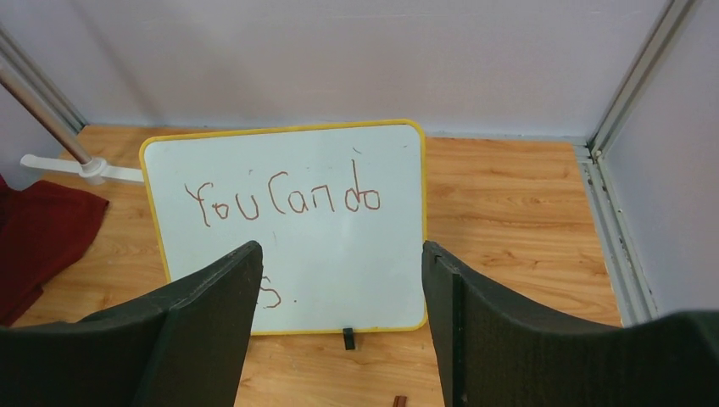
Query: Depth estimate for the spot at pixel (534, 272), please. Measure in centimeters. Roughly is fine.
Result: Approx. 55 centimeters
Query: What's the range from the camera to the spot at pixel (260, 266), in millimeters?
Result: Approx. 143 millimeters
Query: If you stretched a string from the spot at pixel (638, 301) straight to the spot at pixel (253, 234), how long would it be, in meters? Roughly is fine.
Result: Approx. 0.57 meters
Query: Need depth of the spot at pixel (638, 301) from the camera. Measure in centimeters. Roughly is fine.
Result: Approx. 54 centimeters
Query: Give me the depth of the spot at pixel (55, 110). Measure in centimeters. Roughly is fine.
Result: Approx. 84 centimeters
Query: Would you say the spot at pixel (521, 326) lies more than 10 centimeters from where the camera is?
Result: No
